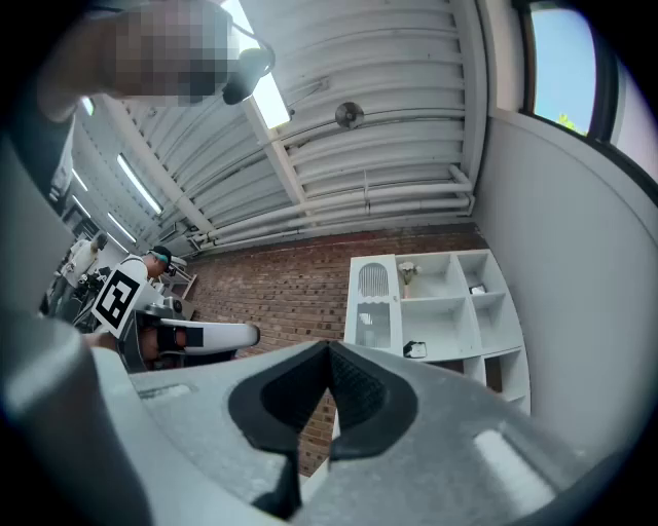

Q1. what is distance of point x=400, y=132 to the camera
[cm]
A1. It's roughly 114.2 cm from the lens.

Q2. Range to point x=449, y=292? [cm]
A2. 92.9 cm from the camera.

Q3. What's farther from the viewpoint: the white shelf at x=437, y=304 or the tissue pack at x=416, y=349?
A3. The white shelf, it's more distant.

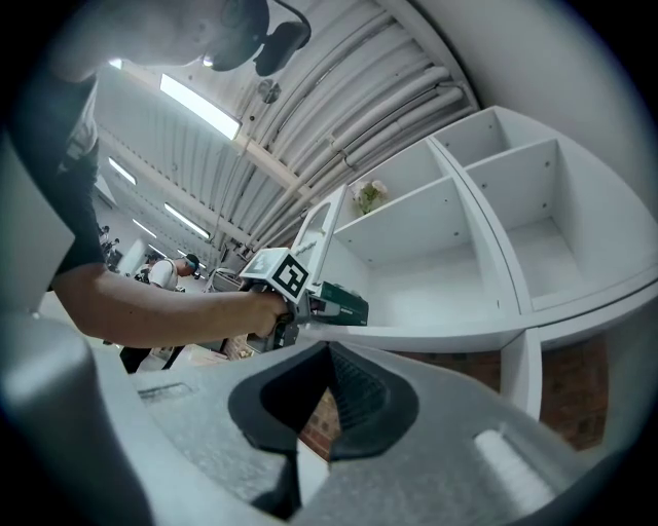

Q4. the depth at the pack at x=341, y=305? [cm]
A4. It's about 31.7 cm away.

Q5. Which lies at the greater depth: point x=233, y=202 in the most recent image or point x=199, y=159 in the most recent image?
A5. Point x=233, y=202 in the most recent image is further.

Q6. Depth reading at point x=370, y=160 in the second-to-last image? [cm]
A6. Approximately 142.6 cm.

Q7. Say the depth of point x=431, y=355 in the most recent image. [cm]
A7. Roughly 34.4 cm from the viewpoint.

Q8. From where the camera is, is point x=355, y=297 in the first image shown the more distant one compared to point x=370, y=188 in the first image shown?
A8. no

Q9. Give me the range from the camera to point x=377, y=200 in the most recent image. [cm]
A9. Around 62.3 cm.

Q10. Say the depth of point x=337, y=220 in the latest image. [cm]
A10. Depth: 58.2 cm.

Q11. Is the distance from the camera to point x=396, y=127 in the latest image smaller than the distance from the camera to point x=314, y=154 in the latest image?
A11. yes

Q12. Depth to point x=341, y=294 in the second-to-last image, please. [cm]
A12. I'd estimate 135.3 cm.

